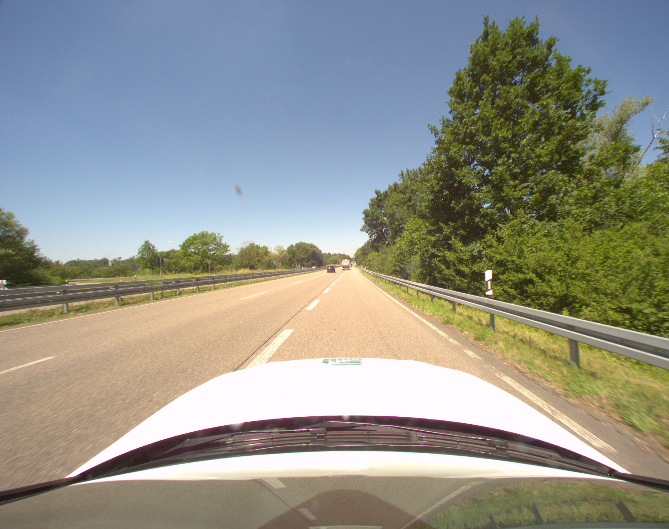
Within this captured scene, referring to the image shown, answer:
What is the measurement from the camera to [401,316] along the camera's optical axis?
300 inches

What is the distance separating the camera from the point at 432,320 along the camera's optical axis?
703 cm

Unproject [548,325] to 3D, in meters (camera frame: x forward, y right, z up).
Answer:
(3.86, 3.22, -0.96)

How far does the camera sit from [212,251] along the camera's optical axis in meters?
56.0

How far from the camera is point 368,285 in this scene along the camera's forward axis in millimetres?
20789

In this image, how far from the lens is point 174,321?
7.50 meters

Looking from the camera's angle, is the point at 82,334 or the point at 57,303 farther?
the point at 57,303

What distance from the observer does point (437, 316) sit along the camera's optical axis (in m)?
7.15

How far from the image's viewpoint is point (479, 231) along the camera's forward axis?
12.0 m

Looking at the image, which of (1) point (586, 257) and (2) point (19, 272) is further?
(2) point (19, 272)

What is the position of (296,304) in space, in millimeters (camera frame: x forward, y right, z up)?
(10611, -1813, -1724)

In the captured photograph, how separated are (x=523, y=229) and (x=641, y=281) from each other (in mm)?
3453

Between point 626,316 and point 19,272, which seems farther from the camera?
point 19,272

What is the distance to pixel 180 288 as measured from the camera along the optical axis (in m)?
15.1

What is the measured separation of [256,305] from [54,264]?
50325mm

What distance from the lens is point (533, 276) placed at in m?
6.98

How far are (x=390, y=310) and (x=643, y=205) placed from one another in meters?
9.48

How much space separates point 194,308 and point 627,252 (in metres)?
13.8

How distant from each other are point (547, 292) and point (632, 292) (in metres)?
1.47

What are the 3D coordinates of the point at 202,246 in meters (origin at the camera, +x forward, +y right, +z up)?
(55.63, -30.46, 3.69)

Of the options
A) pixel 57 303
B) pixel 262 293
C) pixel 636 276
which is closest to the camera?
pixel 636 276

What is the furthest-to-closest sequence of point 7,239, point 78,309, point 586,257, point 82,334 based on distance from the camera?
point 7,239 → point 78,309 → point 586,257 → point 82,334

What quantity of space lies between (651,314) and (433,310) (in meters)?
4.35
